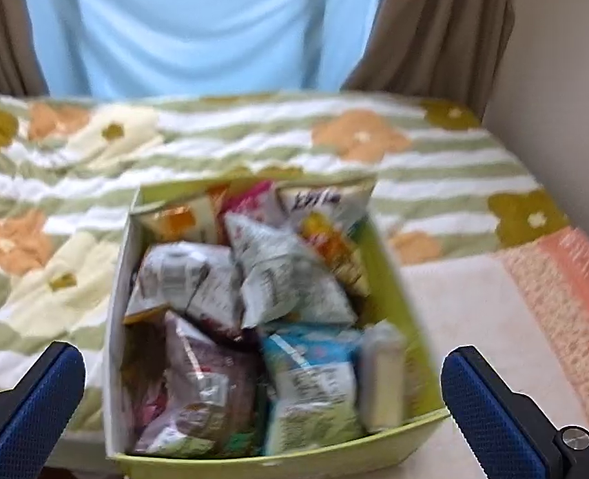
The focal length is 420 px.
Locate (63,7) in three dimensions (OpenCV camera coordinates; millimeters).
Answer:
(-830, -850, 1213)

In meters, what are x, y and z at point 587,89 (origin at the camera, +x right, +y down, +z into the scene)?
(0.891, -0.436, 0.995)

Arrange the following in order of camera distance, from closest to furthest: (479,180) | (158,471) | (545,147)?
(158,471)
(479,180)
(545,147)

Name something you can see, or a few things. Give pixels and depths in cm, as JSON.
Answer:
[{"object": "green box", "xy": [265, 467], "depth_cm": 25.6}]

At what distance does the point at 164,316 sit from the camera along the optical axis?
1.057 ft

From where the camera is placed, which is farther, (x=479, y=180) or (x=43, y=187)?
(x=479, y=180)

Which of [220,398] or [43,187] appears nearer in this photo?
[220,398]

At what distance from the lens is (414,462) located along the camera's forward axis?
0.364m

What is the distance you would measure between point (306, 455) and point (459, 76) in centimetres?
160.5

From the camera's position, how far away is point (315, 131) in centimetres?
119.1

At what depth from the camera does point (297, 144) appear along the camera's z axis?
1.142 meters

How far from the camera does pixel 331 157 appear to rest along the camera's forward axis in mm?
1102

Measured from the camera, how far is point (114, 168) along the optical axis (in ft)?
3.281

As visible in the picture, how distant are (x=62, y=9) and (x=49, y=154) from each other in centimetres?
67.4

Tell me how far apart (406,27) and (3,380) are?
1543 millimetres

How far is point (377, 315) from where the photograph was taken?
416mm

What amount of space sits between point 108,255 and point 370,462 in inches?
25.81

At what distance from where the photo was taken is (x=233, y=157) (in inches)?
42.42
